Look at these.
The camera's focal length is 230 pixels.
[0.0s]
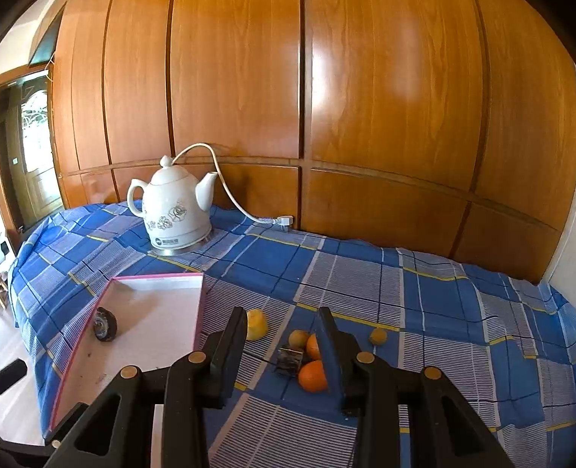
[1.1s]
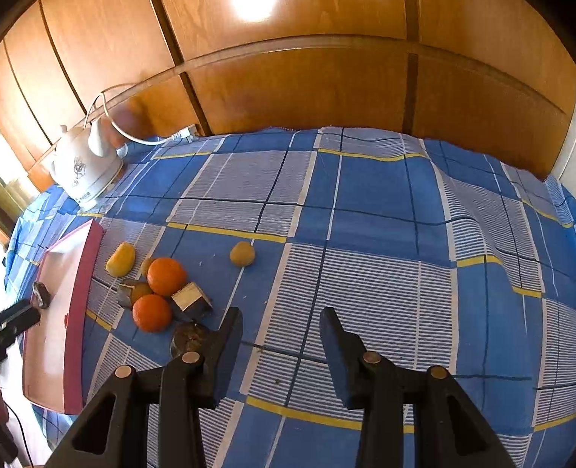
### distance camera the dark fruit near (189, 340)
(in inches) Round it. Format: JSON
{"answer_in": 6}

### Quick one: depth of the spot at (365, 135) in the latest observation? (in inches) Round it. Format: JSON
{"answer_in": 13}

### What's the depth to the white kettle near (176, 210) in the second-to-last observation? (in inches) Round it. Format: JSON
{"answer_in": 16}

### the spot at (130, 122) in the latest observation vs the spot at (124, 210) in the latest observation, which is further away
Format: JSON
{"answer": "spot at (130, 122) in the latest observation"}

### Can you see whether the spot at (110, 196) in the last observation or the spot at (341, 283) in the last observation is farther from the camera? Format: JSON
{"answer": "spot at (110, 196) in the last observation"}

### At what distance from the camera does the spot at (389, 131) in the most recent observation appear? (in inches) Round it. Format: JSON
{"answer_in": 13}

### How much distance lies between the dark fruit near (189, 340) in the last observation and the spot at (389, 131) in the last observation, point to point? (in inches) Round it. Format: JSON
{"answer_in": 16}

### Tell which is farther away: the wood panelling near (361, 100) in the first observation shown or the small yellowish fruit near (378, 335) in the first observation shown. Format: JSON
{"answer": "wood panelling"}

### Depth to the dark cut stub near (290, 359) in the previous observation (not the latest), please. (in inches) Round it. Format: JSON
{"answer_in": 9}

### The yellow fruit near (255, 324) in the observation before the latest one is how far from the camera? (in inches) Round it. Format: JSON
{"answer_in": 11}

